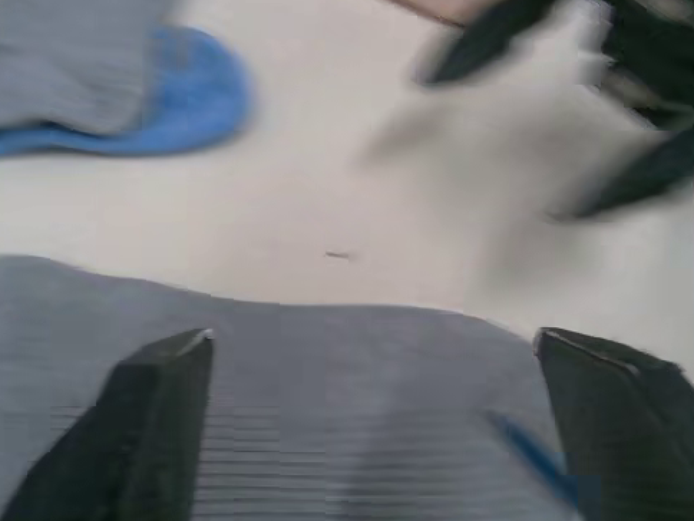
Q: Which has the lower depth value, the point at 298,310 or the point at 410,138?
[1] the point at 410,138
[2] the point at 298,310
A: 2
Q: Can you measure the point at 49,129 to the point at 347,515?
[1] 16.1 centimeters
[2] 7.9 centimeters
A: 1
Q: how far between the point at 188,89 and the point at 410,138
[1] 18.4 centimeters
[2] 10.0 centimeters
A: 2
